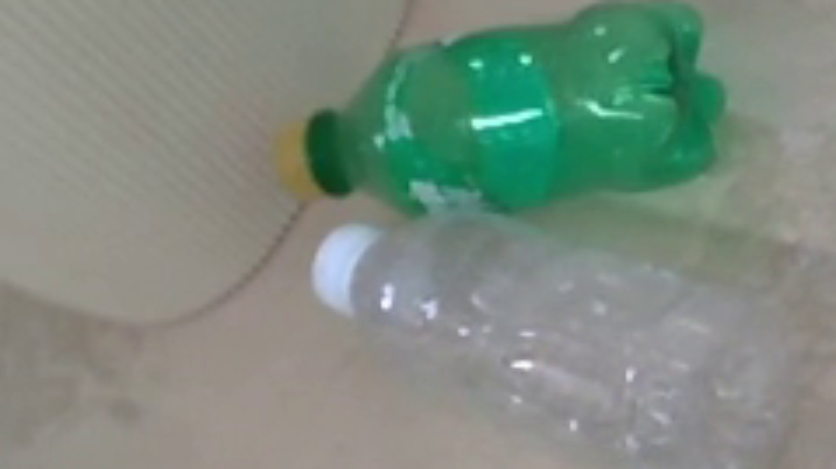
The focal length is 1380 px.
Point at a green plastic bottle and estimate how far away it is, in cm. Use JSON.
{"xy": [501, 120], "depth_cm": 44.2}
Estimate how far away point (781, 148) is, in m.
0.447
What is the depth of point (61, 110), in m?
0.446
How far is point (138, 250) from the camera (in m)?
0.502
